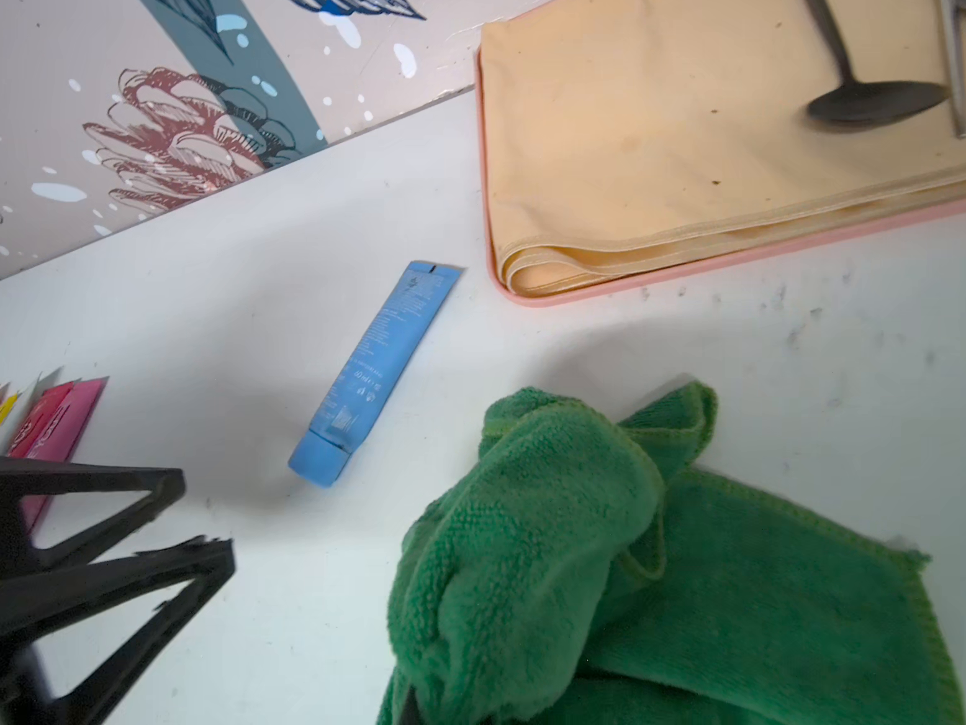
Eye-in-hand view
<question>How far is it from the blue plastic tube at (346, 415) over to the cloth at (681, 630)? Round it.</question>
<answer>Straight line: 0.18 metres.</answer>
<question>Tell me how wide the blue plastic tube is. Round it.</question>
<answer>Around 0.03 metres, I'd say.</answer>
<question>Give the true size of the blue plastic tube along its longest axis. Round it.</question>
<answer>around 0.15 metres</answer>
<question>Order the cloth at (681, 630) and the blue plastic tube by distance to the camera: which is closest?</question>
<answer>The cloth is closer.</answer>
